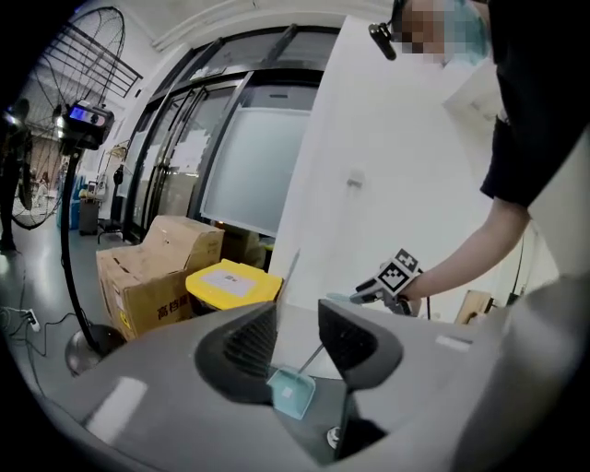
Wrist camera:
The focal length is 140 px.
Tell me the distance from the camera to the surface at (211, 194). In millimetres, please. A rough figure will do. about 1234 millimetres
The surface at (244, 217): less than 900 millimetres from camera? (yes/no) no
What's nearer the camera in this picture, the surface at (424, 216) or the surface at (232, 168)? the surface at (424, 216)
Measure how far the surface at (244, 217) and the surface at (211, 194) are from each other. In millimetres, please. A rough figure will do. about 448 millimetres
